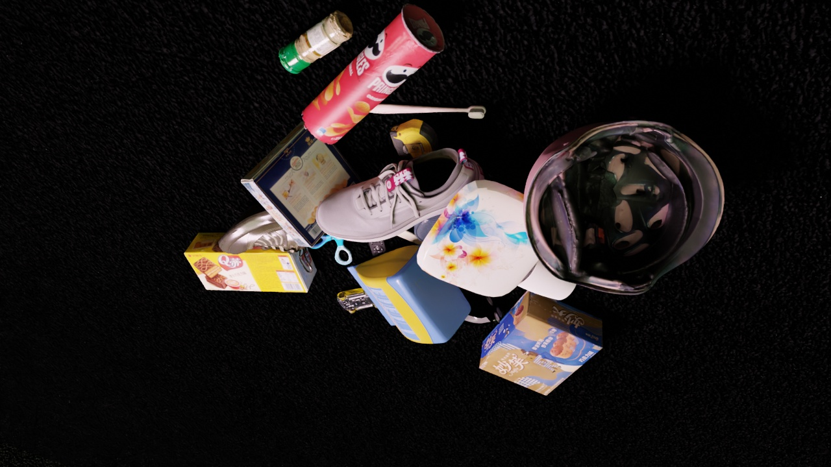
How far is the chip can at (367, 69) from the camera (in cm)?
82.2
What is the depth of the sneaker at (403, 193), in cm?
87.2
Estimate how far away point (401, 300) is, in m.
1.029
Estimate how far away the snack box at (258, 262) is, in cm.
116.4
